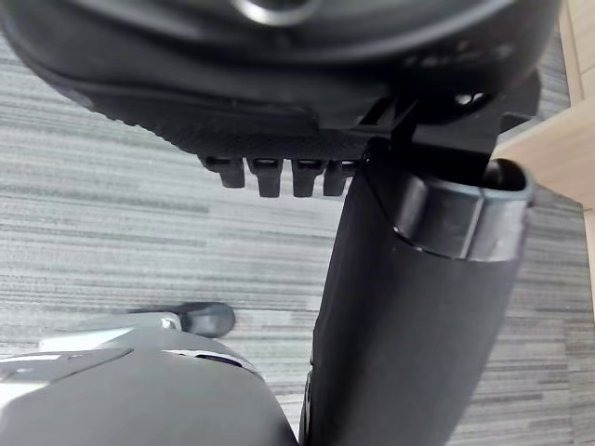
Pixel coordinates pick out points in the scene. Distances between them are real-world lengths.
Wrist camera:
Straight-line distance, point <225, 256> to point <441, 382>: 21.8 inches.
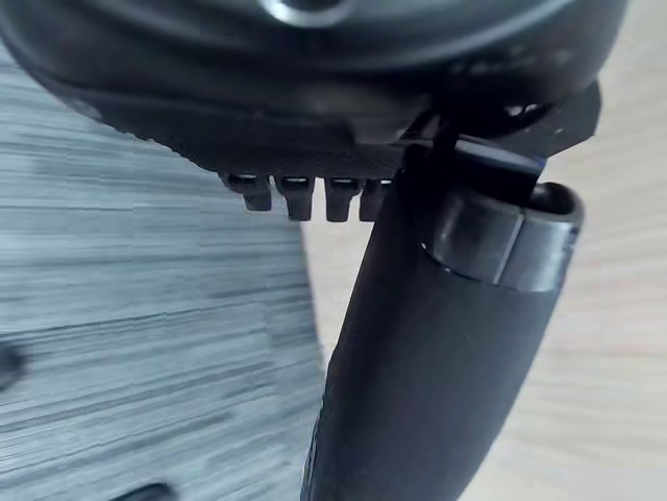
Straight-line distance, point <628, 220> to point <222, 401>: 24.9 inches.
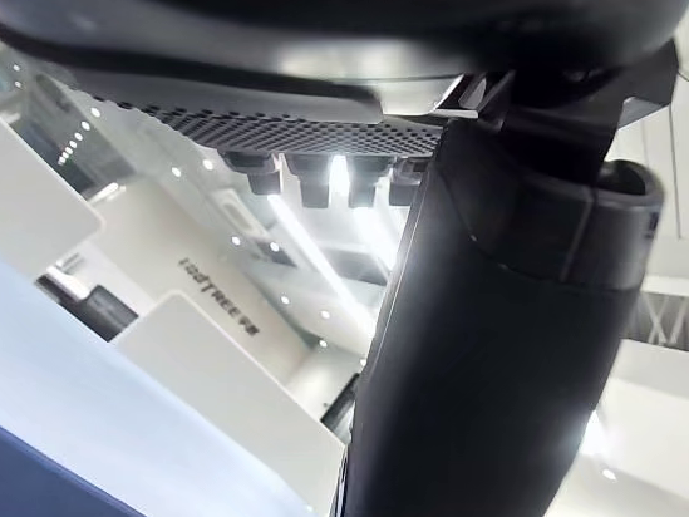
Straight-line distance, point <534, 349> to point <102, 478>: 4.1 inches.
